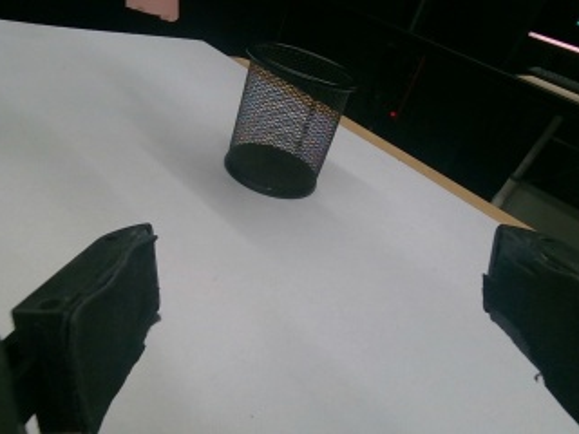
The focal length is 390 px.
> Which has more distance from the camera: the point at (274, 140) or the point at (263, 31)? Return JSON.
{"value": "point at (263, 31)"}
> Tell me the distance between the point at (565, 161) and the point at (263, 31). Measure in metres. Return JSON.
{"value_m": 1.23}
> Of the point at (436, 96) and the point at (51, 257), which is a longer way from the camera? Return JSON.
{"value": "point at (436, 96)"}
> Estimate the true distance between the point at (51, 257) and the point at (474, 127). Measure in metres. Return JSON.
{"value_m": 1.70}
> Depth of the point at (257, 134) from the viewer? Measure in metres. Return JSON.
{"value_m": 0.30}
> Give the depth of the point at (565, 161) relative to the camera. Measure in metres. Return JSON.
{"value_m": 1.48}
> What's the distance to the point at (474, 127) from the camera position? Measure in metres. Return JSON.
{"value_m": 1.60}
